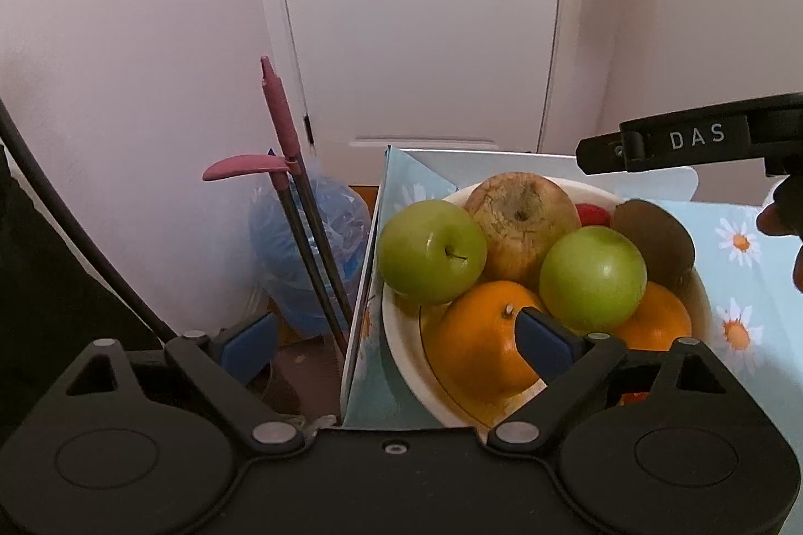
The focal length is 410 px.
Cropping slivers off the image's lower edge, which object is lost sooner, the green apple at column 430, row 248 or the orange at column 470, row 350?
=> the orange
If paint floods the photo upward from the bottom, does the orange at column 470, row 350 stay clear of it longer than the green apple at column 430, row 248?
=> no
